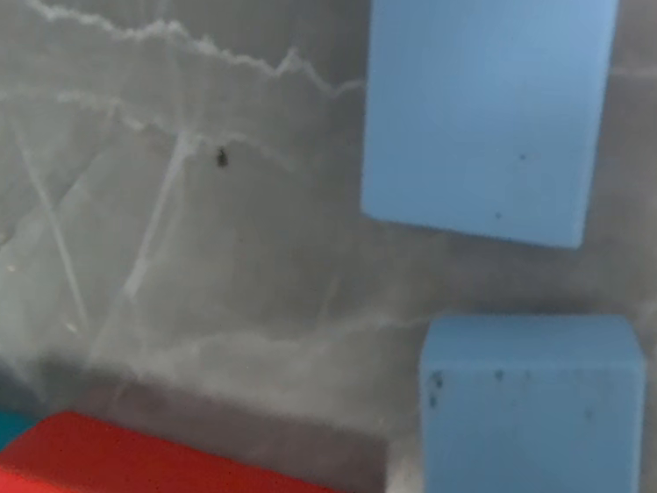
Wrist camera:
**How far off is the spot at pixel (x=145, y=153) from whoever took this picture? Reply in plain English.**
In camera coordinates, the spot at pixel (x=145, y=153) has a depth of 0.103 m.

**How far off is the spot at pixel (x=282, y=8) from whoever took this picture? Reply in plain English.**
In camera coordinates, the spot at pixel (x=282, y=8) has a depth of 0.090 m.

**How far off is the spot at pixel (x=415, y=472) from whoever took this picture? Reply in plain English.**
In camera coordinates, the spot at pixel (x=415, y=472) has a depth of 0.104 m.

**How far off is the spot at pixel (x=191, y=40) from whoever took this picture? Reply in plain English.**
In camera coordinates, the spot at pixel (x=191, y=40) has a depth of 0.096 m.

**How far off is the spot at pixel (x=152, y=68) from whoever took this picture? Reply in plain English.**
In camera coordinates, the spot at pixel (x=152, y=68) has a depth of 0.099 m.

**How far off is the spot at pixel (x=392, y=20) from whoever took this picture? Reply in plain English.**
In camera coordinates, the spot at pixel (x=392, y=20) has a depth of 0.071 m.

